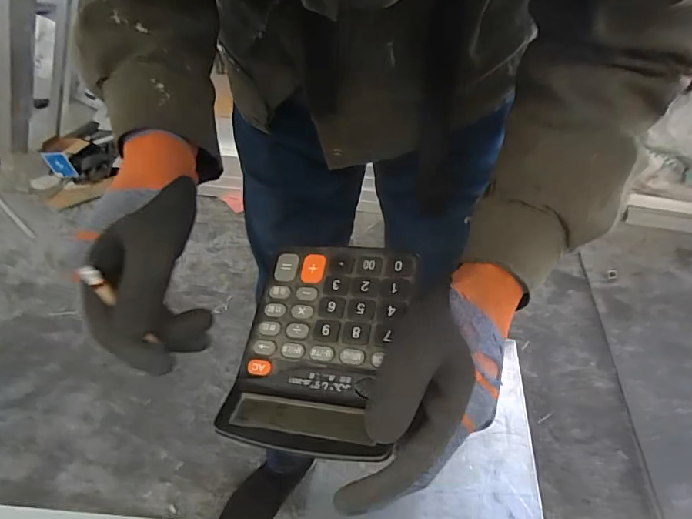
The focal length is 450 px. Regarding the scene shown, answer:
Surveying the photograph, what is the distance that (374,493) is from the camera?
23.8cm

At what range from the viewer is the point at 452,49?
1.432 ft

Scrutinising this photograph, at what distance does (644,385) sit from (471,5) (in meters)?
1.07

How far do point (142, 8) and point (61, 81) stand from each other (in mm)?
2159

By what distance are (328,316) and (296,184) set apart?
29.2 cm

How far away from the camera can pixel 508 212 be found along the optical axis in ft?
1.00

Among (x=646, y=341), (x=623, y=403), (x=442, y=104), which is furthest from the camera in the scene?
(x=646, y=341)

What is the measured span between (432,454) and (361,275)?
0.13 meters

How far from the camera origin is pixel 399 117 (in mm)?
465

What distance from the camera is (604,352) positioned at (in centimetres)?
114.7

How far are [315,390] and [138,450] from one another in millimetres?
889

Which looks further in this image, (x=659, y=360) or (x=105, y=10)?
(x=659, y=360)

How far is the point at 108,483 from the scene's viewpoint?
37.28 inches

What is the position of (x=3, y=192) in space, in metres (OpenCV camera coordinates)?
(-1.421, -0.280, 1.957)

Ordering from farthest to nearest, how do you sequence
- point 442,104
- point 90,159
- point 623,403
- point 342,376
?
point 90,159 > point 623,403 > point 442,104 > point 342,376

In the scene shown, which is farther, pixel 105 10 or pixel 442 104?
pixel 442 104

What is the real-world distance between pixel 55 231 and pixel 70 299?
1.467ft

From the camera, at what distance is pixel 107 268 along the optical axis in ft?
0.94

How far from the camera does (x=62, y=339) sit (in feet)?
4.39

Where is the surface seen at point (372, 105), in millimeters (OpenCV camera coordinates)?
(28, -158, 463)

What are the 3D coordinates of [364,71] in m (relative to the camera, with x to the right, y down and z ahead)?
(0.020, -0.189, 0.452)

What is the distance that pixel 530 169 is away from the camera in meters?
0.30
